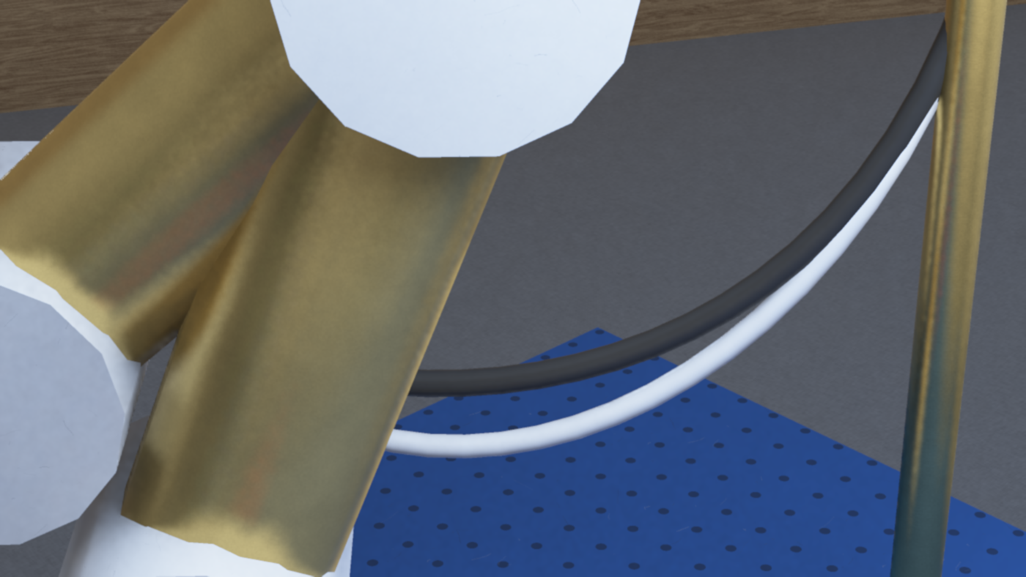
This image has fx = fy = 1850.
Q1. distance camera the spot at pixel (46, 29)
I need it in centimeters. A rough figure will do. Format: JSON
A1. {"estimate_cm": 357}

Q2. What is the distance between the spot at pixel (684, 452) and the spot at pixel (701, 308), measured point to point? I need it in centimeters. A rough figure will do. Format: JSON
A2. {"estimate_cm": 35}

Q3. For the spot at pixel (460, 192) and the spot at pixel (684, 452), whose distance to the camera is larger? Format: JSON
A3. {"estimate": "spot at pixel (684, 452)"}

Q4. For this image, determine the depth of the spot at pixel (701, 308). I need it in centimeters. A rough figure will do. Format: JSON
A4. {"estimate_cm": 81}

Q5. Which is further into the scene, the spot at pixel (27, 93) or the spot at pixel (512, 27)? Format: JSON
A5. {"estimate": "spot at pixel (27, 93)"}

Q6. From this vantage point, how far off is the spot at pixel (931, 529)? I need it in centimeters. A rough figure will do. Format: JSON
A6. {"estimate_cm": 83}

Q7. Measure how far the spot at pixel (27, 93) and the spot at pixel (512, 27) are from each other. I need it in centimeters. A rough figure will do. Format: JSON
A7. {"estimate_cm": 323}

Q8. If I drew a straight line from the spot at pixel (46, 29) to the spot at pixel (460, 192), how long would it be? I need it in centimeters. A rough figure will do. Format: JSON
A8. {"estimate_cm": 314}

